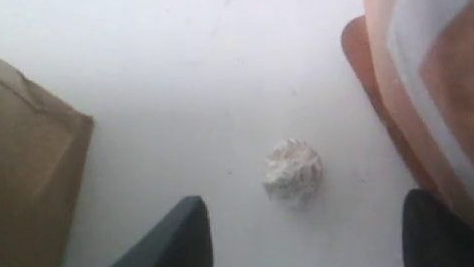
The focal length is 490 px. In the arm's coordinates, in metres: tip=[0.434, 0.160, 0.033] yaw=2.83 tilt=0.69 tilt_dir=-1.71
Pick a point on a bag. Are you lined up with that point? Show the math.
Bag: pixel (17, 190)
Spot straight below the gripper: (302, 244)
Offset right in the picture ~ -0.080 m
Offset up in the picture ~ 0.014 m
Picture right, in the arm's axes = (cos(yaw), sin(yaw)) = (cos(2.83), sin(2.83)) = (-0.952, 0.307)
Picture up, in the arm's axes = (-sin(yaw), cos(yaw)) = (-0.307, -0.952)
Move = offset right * picture right + offset up * picture up = -0.080 * (-0.952, 0.307) + 0.014 * (-0.307, -0.952) = (0.072, -0.038) m
Goal = tip + move = (0.434, 0.160) + (0.072, -0.038) = (0.506, 0.122) m
Length of the move = sqrt(0.072**2 + (-0.038)**2) = 0.081 m
Lined up (within 0.02 m)? 0.081 >= 0.02, so no
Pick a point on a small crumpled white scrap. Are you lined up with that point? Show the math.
Small crumpled white scrap: pixel (293, 170)
Spot straight below the gripper: (302, 244)
Offset right in the picture ~ -0.003 m
Offset up in the picture ~ 0.022 m
Picture right, in the arm's axes = (cos(yaw), sin(yaw)) = (cos(2.83), sin(2.83)) = (-0.952, 0.307)
Picture up, in the arm's axes = (-sin(yaw), cos(yaw)) = (-0.307, -0.952)
Move = offset right * picture right + offset up * picture up = -0.003 * (-0.952, 0.307) + 0.022 * (-0.307, -0.952) = (-0.004, -0.022) m
Goal = tip + move = (0.434, 0.160) + (-0.004, -0.022) = (0.430, 0.138) m
Length of the move = sqrt((-0.004)**2 + (-0.022)**2) = 0.022 m
Lined up (within 0.02 m)? 0.022 >= 0.02, so no
